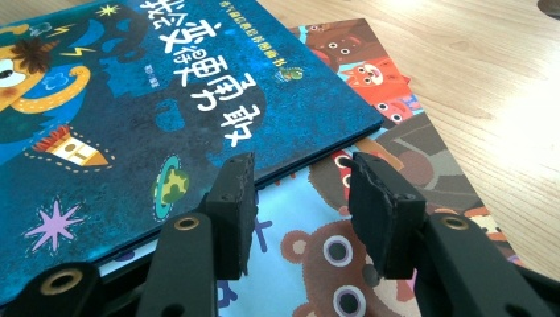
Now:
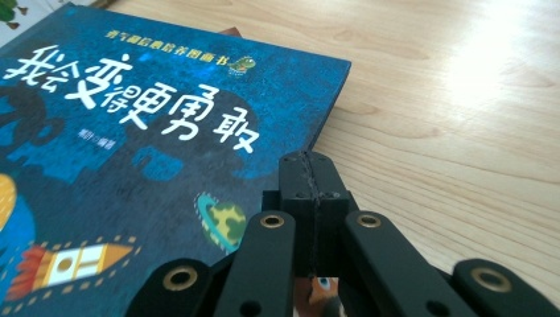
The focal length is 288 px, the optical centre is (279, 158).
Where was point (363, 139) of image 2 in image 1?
[476, 138]
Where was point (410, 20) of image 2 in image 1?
[530, 42]
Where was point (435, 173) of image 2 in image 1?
[550, 181]
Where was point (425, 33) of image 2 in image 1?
[547, 56]
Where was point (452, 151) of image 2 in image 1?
out of view
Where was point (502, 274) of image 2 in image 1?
on the gripper
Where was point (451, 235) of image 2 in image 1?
out of view
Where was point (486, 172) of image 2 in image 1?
out of view
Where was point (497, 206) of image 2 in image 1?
out of view
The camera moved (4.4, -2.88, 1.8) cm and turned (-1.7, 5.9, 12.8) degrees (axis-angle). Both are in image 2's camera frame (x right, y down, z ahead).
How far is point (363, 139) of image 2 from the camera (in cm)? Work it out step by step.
Same point in image 1: (476, 138)
Lens distortion: small
Without the rotation = (476, 138) rotated by (1.7, -5.9, -12.8) degrees = (427, 93)
Parallax in x = 427 - 363 = 64 px
Pixels from centre = 427 - 279 = 148 px
Depth = (focal length * move right - pixels from centre * move ahead) / parallax = (288 * 4.4 - 148 * 1.8) / 64 = (1267.2 - 266.4) / 64 = 1000.8 / 64 = 15.6 cm
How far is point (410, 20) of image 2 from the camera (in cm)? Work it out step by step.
Same point in image 1: (530, 42)
Lens distortion: small
Without the rotation = (530, 42) rotated by (1.7, -5.9, -12.8) degrees = (455, -6)
Parallax in x = 455 - 410 = 45 px
Pixels from centre = 455 - 279 = 176 px
Depth = (focal length * move right - pixels from centre * move ahead) / parallax = (288 * 4.4 - 176 * 1.8) / 45 = (1267.2 - 316.8) / 45 = 950.4 / 45 = 21.1 cm
